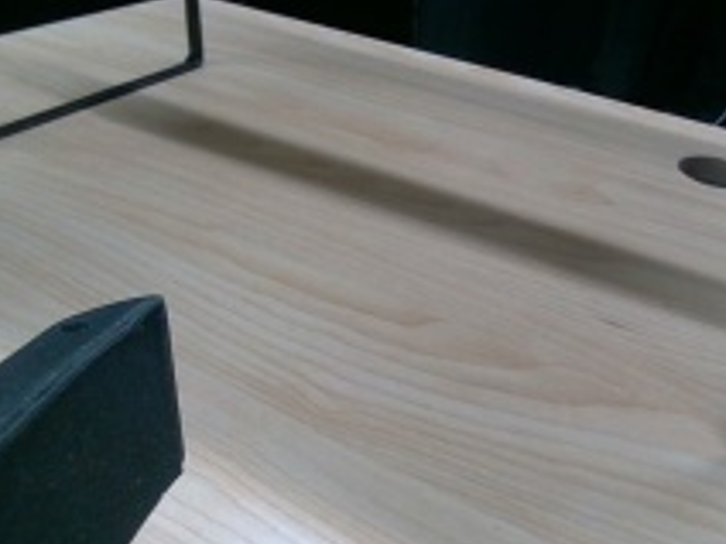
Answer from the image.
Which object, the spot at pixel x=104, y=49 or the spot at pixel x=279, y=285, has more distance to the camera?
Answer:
the spot at pixel x=104, y=49
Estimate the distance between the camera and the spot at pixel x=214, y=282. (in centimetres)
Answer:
35.5 centimeters
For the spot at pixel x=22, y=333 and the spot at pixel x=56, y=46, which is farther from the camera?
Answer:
the spot at pixel x=56, y=46
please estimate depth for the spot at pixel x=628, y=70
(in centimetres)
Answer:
206.5 centimeters
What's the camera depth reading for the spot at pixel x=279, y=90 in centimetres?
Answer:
55.7 centimeters
